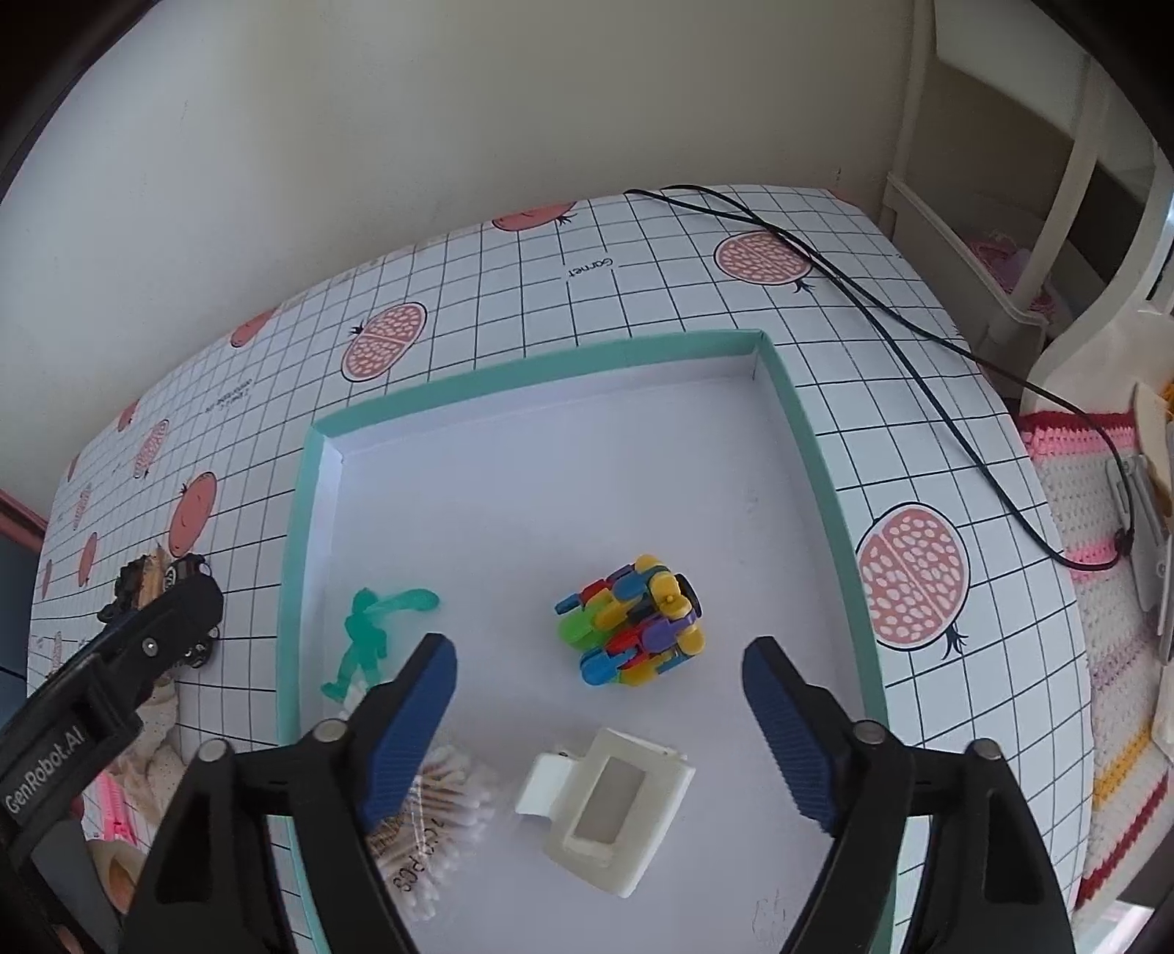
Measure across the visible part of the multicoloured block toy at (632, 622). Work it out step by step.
Physical size ≈ 3.6 cm
Edge pixels: (607, 577), (660, 673)
Apparent size = √((660 − 607)² + (673 − 577)²) = 110 px
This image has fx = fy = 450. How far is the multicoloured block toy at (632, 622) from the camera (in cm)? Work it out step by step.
Distance = focal length × physical size ÷ apparent size = 450 × 3.6 ÷ 110 = 14.7 cm
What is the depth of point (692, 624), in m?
0.133
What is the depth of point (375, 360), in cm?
25.6
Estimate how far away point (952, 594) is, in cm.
15.3
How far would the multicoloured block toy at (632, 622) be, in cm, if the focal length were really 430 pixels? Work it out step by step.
Distance = focal length × physical size ÷ apparent size = 430 × 3.6 ÷ 110 = 14.1 cm
